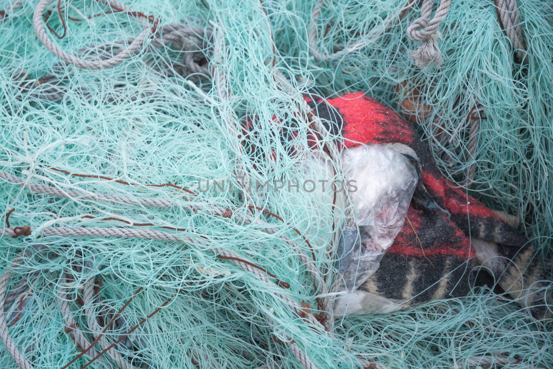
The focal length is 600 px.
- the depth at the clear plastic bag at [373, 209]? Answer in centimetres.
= 78.8
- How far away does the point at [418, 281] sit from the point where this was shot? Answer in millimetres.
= 805
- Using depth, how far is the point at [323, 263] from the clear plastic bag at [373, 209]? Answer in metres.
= 0.096
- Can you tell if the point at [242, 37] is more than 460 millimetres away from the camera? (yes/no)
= Yes.
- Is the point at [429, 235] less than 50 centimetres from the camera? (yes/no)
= No.
